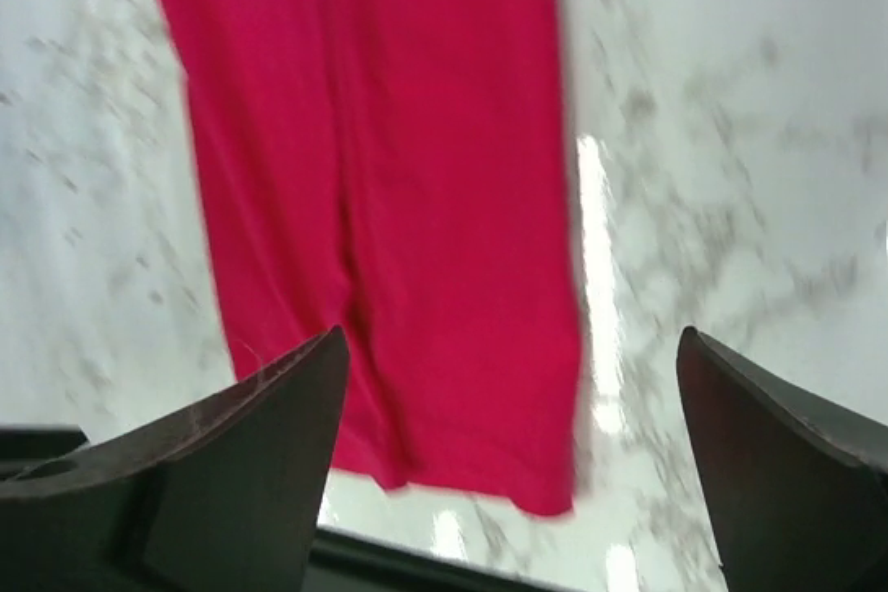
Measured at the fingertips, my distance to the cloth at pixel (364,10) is 20.7 cm.
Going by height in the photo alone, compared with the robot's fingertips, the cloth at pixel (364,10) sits higher.
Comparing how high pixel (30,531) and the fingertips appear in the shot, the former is lower.
